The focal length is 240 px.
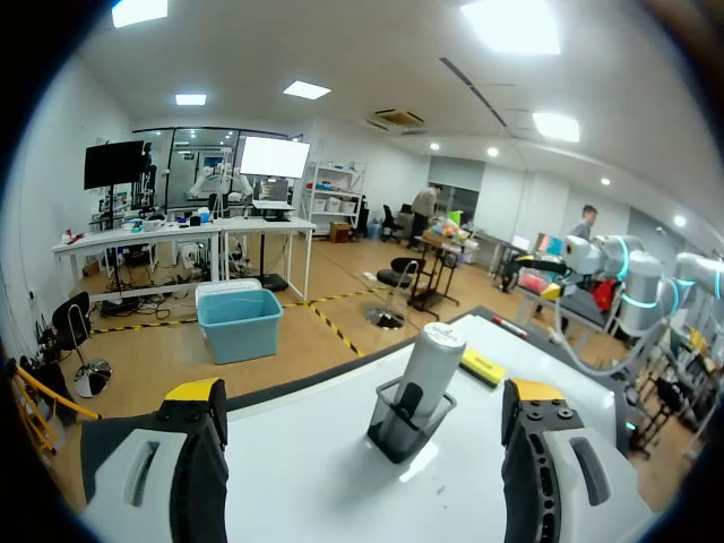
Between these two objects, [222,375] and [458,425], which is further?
[222,375]

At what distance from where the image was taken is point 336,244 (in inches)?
174.65

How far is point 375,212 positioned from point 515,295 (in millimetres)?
3542

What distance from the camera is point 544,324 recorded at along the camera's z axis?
8.616 feet

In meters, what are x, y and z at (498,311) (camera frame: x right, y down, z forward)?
(1.740, 0.424, 2.837)

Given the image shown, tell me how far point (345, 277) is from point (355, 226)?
7.548 feet

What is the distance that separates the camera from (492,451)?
0.265 metres

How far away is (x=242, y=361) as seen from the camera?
52.51 inches

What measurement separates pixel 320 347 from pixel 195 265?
202.9 cm

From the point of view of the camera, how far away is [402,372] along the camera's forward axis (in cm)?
43.6

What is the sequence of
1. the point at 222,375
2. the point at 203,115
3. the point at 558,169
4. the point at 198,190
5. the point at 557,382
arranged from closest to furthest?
the point at 557,382 < the point at 222,375 < the point at 198,190 < the point at 558,169 < the point at 203,115

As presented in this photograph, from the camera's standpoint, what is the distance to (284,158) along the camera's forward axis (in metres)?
1.889

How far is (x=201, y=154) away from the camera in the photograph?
12.260ft

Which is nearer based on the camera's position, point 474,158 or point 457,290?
point 457,290

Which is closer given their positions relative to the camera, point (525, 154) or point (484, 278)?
point (525, 154)

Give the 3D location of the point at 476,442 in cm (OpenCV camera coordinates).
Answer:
(17.3, 25.8, 28.5)

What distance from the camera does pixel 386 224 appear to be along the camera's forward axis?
555.3 centimetres

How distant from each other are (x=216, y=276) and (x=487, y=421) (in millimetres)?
1846

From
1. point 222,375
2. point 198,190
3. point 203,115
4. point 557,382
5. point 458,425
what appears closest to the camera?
point 458,425

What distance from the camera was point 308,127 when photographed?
4.082 meters

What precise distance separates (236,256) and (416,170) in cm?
473.3

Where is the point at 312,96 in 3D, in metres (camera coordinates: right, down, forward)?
(-0.864, -2.893, 2.894)

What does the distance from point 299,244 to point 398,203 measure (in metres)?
2.819
